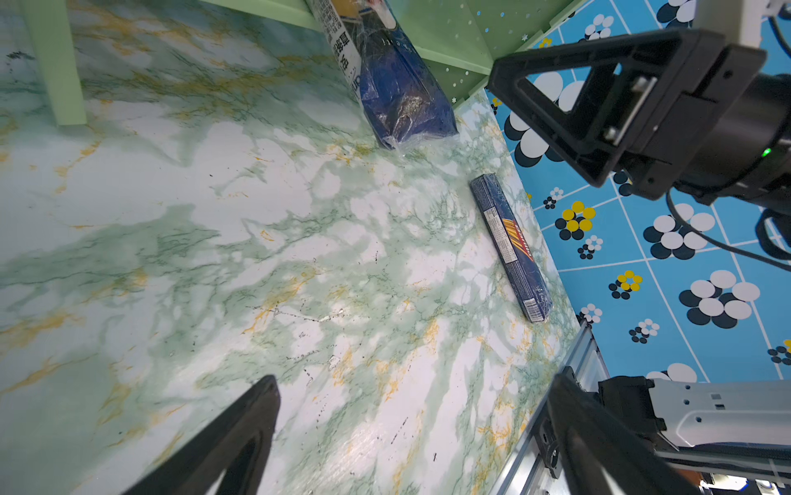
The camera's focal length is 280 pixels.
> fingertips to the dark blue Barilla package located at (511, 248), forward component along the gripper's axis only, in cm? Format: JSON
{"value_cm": 37.0}
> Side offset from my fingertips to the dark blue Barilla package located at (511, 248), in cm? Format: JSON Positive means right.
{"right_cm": 18.6}
